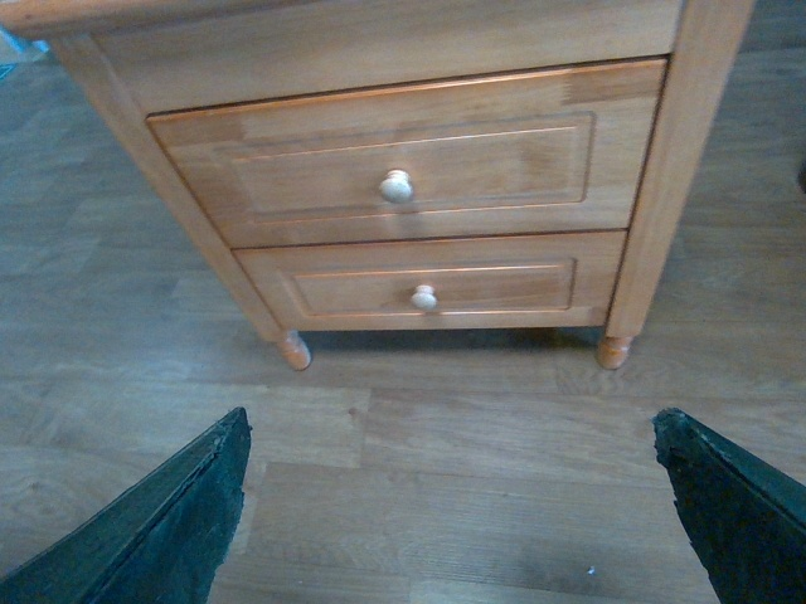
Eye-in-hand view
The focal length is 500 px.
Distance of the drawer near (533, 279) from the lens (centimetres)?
Approx. 48.9 centimetres.
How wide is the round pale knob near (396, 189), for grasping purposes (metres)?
Approx. 0.024 metres.
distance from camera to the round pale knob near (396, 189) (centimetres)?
Approx. 39.1 centimetres.
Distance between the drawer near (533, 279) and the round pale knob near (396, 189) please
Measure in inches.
Approx. 7.0 inches.
